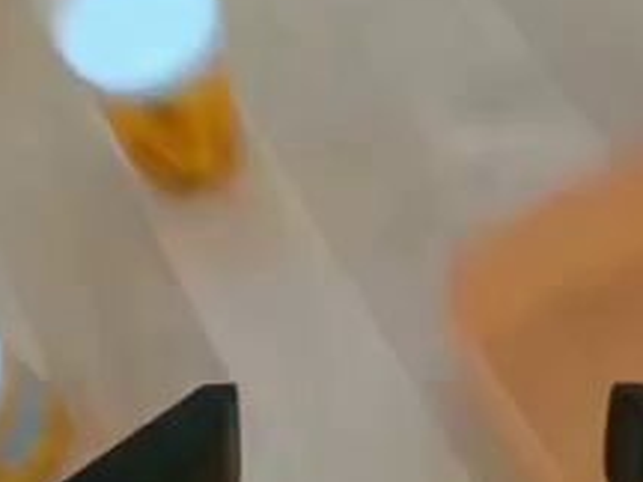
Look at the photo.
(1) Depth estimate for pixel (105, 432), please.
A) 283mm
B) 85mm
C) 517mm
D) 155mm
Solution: A
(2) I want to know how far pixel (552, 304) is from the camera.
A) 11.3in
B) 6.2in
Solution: A
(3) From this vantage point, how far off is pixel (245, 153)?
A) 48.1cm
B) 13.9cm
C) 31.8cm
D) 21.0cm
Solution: C
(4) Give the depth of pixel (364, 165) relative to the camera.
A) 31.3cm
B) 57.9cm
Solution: A
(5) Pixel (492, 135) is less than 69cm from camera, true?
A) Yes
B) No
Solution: A
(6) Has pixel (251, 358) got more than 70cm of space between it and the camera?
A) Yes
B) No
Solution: B
